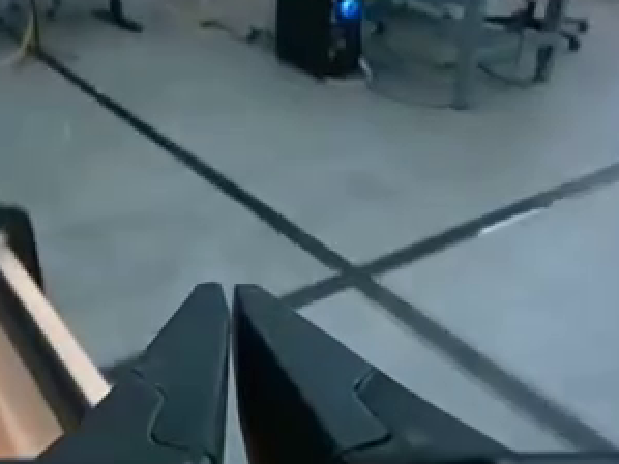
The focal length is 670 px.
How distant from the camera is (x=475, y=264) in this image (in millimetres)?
2142

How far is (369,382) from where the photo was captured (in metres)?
0.08

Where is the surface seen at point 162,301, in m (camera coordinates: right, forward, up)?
(-0.424, 1.902, -0.199)

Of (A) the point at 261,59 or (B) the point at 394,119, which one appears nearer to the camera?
(B) the point at 394,119

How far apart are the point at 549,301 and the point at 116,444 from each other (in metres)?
2.06

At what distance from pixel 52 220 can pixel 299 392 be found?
7.708ft

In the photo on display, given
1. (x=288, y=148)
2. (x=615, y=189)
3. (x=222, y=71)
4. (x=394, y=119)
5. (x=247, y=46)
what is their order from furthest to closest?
1. (x=247, y=46)
2. (x=222, y=71)
3. (x=394, y=119)
4. (x=288, y=148)
5. (x=615, y=189)

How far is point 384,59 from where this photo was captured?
148.84 inches

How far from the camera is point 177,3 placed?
494.4cm

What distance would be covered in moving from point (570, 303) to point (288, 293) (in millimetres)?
755

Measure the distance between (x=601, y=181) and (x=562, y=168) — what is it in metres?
0.14

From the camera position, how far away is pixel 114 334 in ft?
5.79

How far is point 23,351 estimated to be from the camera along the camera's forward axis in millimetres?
470

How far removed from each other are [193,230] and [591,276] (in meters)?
1.19

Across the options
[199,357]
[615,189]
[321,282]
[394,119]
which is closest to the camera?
[199,357]

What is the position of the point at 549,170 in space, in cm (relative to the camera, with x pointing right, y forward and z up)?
(86.0, 268.9, 22.9)

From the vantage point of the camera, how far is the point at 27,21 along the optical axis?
4264 mm

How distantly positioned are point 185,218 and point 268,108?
41.70 inches

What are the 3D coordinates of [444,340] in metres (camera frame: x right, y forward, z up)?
(0.329, 1.831, -0.275)

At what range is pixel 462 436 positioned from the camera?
0.222 ft

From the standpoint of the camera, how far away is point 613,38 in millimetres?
4070

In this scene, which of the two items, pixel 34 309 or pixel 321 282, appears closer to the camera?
pixel 34 309

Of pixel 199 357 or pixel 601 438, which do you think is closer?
pixel 199 357
